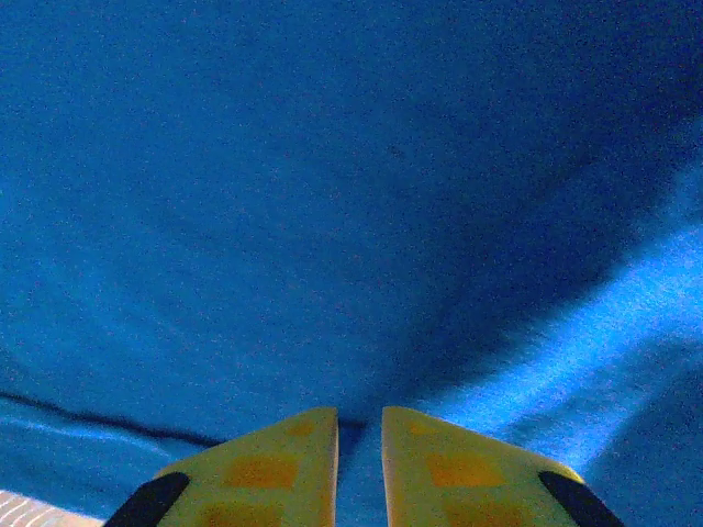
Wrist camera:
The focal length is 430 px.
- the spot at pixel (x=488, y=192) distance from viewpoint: 9.4 centimetres
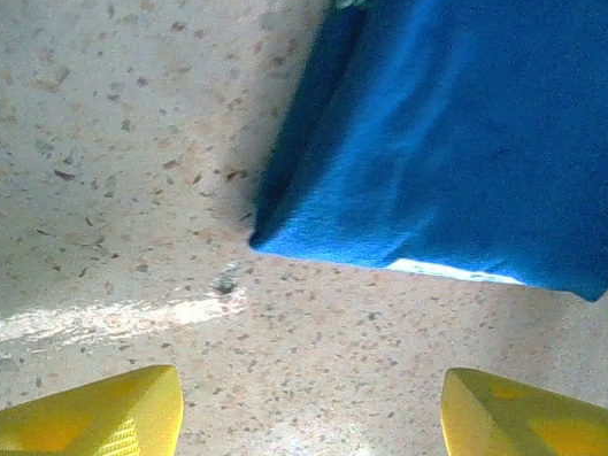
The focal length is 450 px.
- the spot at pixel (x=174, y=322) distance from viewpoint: 12.5 centimetres
